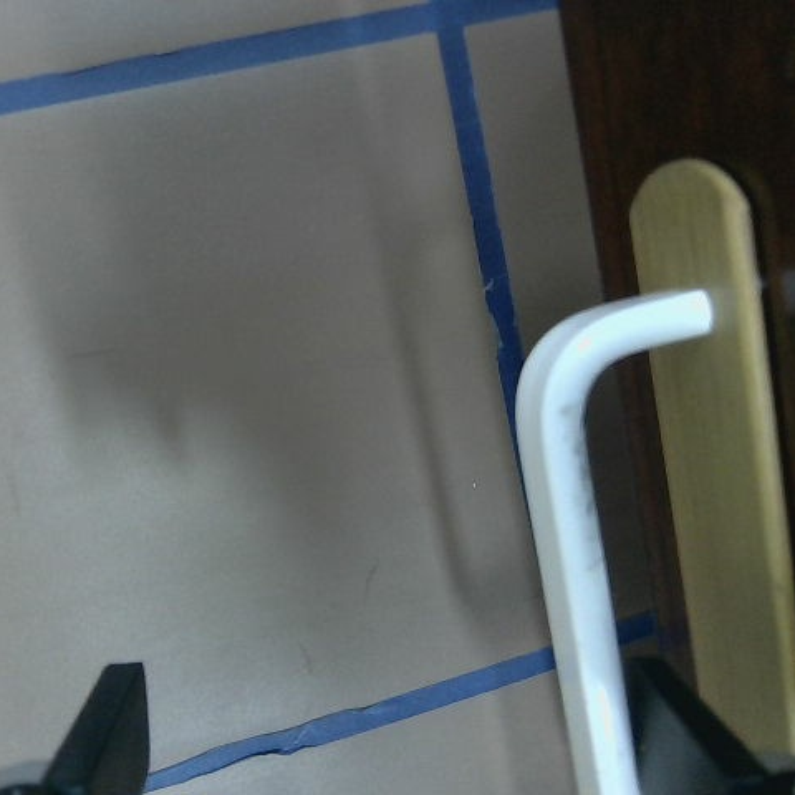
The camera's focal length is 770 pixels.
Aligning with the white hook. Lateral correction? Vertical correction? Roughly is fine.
Move the gripper 4 cm to the right and 3 cm up.

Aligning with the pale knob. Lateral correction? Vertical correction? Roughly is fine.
Move the gripper 4 cm to the right and 5 cm up.

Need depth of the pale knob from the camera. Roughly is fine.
Looks like 16 cm.

